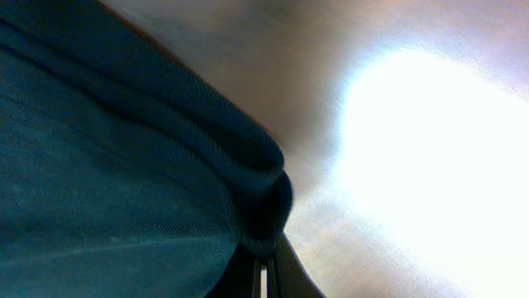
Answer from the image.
The gap from the gripper tips to the shirt seen at (261, 199) is around 17 mm.
